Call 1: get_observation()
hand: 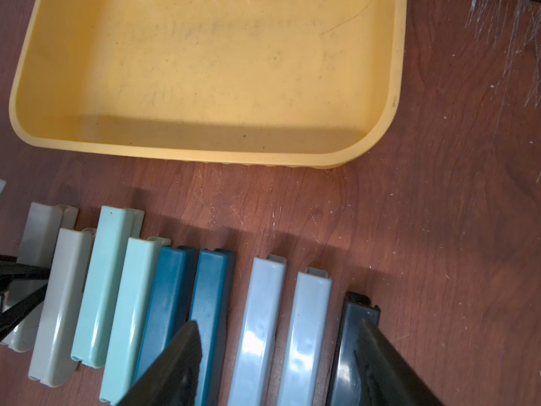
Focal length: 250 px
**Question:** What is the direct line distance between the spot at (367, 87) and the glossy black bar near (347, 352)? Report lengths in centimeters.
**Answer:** 21.1 centimeters

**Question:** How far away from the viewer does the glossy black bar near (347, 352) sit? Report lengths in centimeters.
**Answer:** 18.1 centimeters

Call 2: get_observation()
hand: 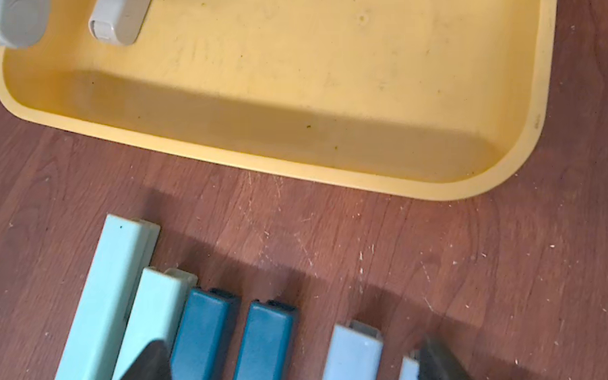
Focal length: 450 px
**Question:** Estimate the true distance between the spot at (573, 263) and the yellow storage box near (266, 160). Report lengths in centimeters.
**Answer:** 18.3 centimeters

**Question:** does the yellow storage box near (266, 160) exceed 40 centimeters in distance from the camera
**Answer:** no

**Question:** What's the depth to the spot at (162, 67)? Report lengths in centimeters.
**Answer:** 35.0 centimeters

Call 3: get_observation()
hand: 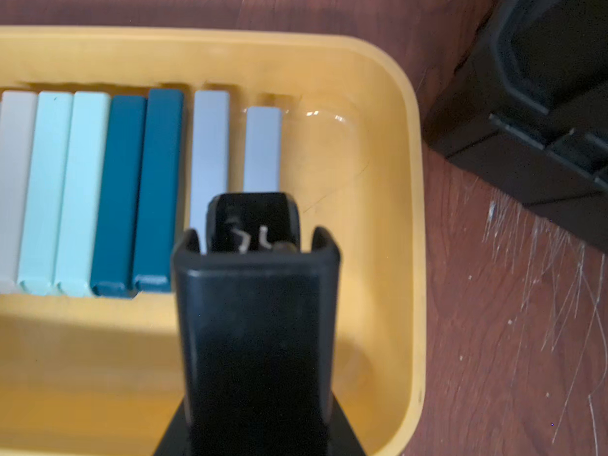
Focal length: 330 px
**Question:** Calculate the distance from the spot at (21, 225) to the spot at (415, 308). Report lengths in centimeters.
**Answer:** 26.8 centimeters

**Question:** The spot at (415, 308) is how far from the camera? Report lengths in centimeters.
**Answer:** 20.1 centimeters

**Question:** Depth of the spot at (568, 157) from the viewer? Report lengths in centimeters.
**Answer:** 18.8 centimeters

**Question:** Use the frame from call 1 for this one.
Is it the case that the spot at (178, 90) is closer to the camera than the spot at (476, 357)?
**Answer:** no

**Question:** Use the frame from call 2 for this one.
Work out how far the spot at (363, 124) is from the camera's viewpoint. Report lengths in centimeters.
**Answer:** 30.8 centimeters

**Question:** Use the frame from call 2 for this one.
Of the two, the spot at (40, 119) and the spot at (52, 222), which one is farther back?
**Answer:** the spot at (52, 222)

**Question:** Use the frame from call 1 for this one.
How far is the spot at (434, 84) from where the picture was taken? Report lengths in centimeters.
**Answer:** 22.3 centimeters

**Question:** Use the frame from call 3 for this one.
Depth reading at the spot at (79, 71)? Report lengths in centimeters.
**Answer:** 21.9 centimeters

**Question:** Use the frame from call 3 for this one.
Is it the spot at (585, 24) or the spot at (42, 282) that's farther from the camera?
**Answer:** the spot at (42, 282)

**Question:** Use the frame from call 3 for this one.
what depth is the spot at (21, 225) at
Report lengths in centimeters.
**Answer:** 21.3 centimeters

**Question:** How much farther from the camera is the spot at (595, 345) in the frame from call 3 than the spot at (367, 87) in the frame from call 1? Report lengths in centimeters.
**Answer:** 6.2 centimeters

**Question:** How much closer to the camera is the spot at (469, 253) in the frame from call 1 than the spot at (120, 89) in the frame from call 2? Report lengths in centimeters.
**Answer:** 15.5 centimeters

